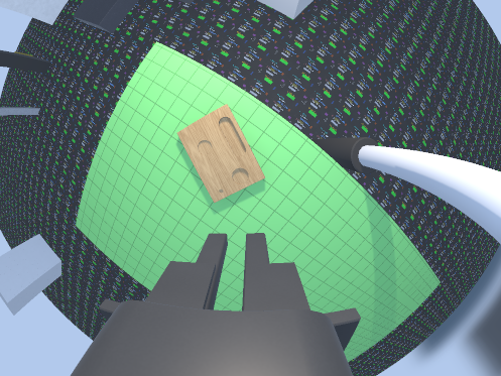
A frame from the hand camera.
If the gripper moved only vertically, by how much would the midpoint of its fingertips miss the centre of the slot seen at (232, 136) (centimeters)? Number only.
8.8
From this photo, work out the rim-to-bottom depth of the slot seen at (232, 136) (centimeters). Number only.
0.8
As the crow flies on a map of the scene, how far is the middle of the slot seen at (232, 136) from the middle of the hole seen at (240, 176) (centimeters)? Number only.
8.9
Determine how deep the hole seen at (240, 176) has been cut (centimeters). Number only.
0.7
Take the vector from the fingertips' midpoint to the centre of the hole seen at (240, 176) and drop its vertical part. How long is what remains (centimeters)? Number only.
2.8
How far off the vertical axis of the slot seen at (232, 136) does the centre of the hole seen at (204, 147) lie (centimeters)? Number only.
6.6
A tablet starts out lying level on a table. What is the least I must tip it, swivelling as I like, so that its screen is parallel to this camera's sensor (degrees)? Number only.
13
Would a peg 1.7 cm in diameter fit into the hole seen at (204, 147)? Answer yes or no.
yes
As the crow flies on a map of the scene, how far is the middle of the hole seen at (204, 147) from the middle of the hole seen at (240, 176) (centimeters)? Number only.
10.2
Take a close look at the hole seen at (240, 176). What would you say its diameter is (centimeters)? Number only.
3.7
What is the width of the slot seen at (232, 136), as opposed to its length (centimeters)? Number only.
2.9
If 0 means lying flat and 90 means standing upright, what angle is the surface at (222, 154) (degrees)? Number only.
0
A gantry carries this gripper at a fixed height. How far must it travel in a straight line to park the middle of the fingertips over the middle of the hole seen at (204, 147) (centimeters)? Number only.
11.9
